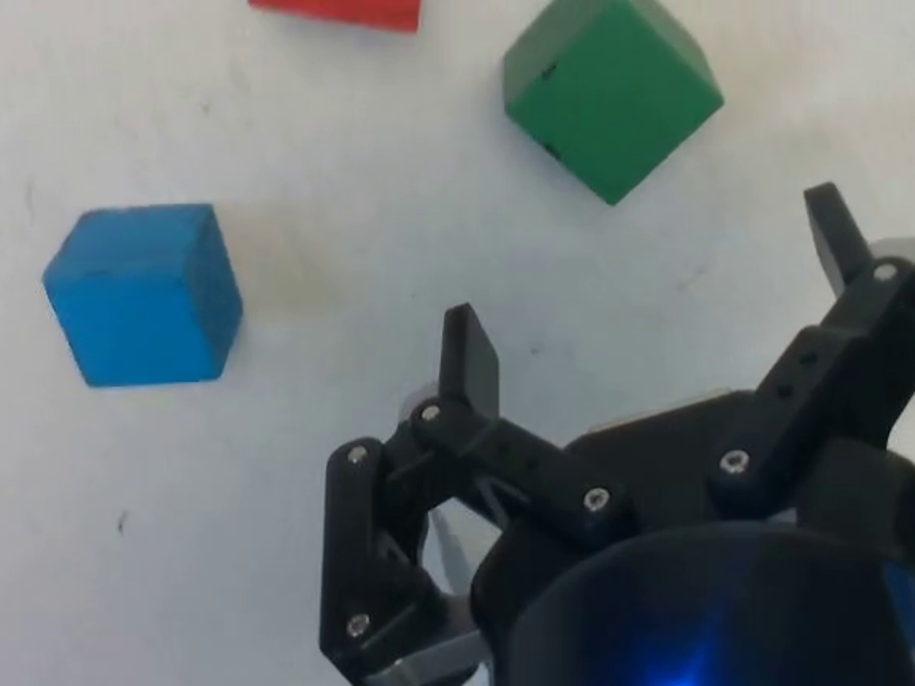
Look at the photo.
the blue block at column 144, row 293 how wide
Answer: 71 mm
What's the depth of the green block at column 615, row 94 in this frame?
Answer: 301 mm
